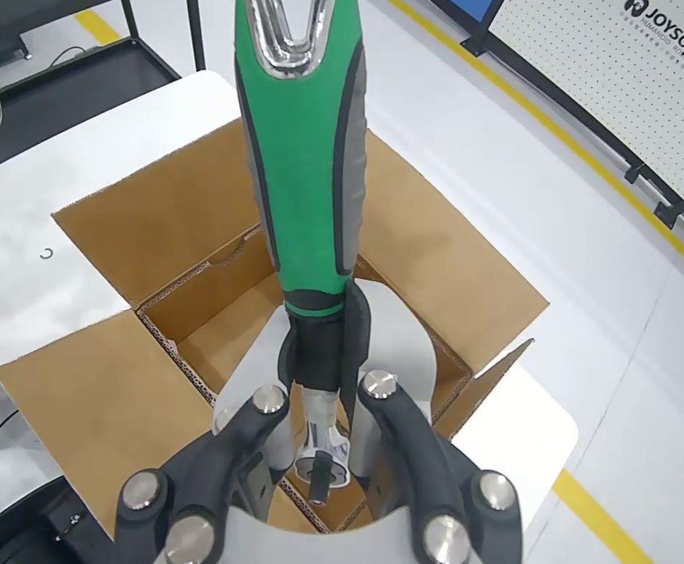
distance camera to the surface at 580,297:
1.52 meters.
the box at pixel 187,251 camera depth:
0.36 meters.
distance between the surface at 672,407 and the box at pixel 187,251:
1.98 meters.
camera depth of the surface at 672,407:
1.40 meters.
